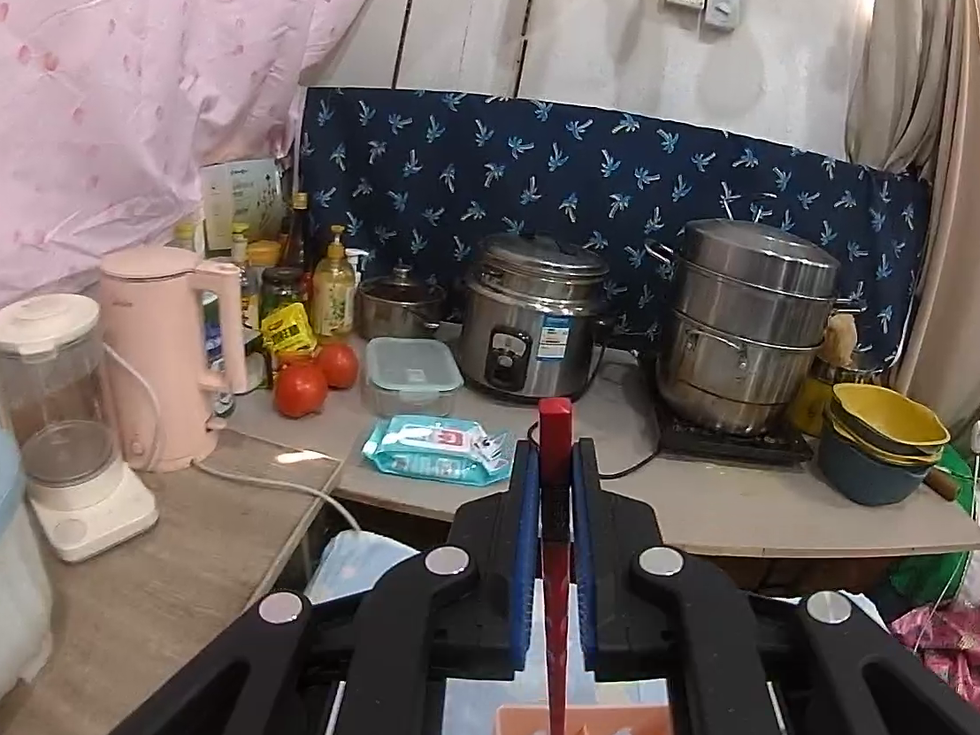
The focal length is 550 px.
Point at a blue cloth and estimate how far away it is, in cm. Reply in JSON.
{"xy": [422, 176], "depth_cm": 111.7}
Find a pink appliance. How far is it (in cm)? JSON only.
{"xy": [152, 287], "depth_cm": 46.0}
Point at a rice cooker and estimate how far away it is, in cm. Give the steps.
Location: (535, 300)
Edges: (463, 308), (602, 325)
Apparent size = sqrt((602 - 463)**2 + (325 - 308)**2) = 140 px
Actual size ~ 24.2 cm
Depth = focal length * actual size / apparent size = 550 * 24.2 / 140 = 95.1 cm
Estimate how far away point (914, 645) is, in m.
0.72
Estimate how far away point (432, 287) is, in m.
1.11
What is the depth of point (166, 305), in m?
0.48
